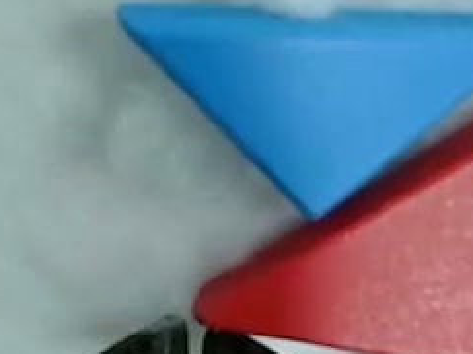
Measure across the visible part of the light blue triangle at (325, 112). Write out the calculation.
True size ~ 2.4 cm
Edge pixels: (322, 215), (328, 15)
Size in pixels = sqrt((328 - 322)**2 + (215 - 15)**2) = 200 px
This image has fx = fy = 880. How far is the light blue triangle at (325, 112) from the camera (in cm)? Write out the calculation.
Depth = focal length * true size / size in pixels = 880 * 2.4 / 200 = 10.6 cm
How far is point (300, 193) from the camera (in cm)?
10.6
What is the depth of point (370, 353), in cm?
11.6
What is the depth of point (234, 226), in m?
0.118
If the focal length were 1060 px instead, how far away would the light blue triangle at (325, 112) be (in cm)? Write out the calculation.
Depth = focal length * true size / size in pixels = 1060 * 2.4 / 200 = 12.7 cm
